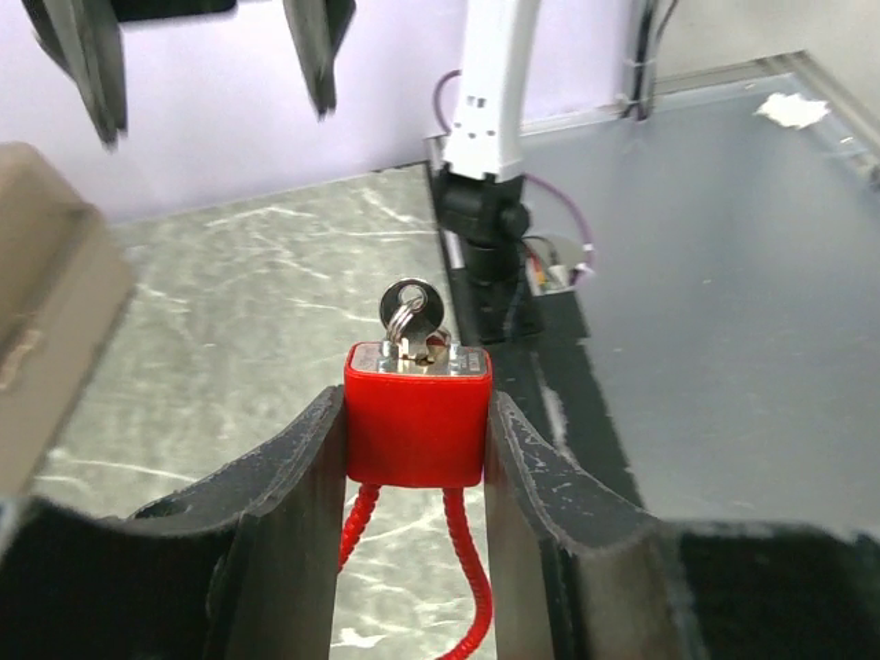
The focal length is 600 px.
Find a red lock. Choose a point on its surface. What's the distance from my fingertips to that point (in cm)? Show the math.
Where the fingertips would meet: at (422, 403), depth ≈ 14.9 cm
Red lock: at (417, 399), depth ≈ 13.1 cm
Ahead = object depth − fingertip depth = 13.1 − 14.9 = -1.8 cm
Right of the fingertips ≈ 0.0 cm
Down from the fingertips ≈ -0.3 cm
Distance = √(ahead² + right² + down²) = √((-1.8)² + 0.0² + (-0.3)²) = 1.8 cm
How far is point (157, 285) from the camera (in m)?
0.75
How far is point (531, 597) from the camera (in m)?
0.07
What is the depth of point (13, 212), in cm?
58.2
